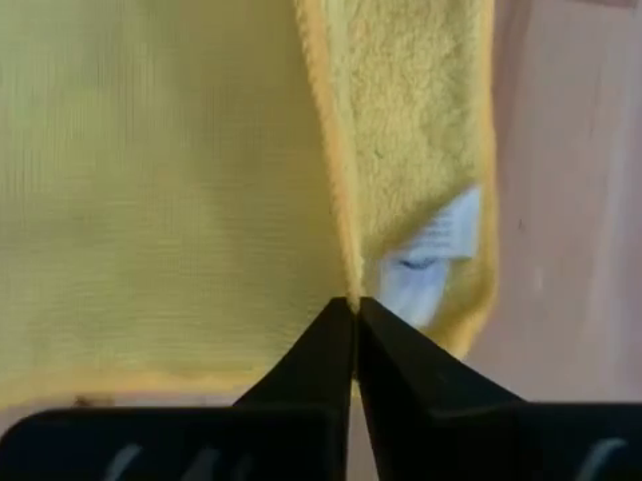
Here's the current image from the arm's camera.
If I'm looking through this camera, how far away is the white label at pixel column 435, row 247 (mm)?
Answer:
About 120 mm from the camera.
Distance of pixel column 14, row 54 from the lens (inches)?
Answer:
I'd say 4 in.
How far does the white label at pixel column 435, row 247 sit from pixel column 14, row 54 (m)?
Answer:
Close to 0.12 m.
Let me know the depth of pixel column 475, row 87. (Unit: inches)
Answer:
It's roughly 5 in from the lens.
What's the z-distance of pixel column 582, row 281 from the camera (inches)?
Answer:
I'd say 5 in.
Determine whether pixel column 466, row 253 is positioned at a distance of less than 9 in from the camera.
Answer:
yes
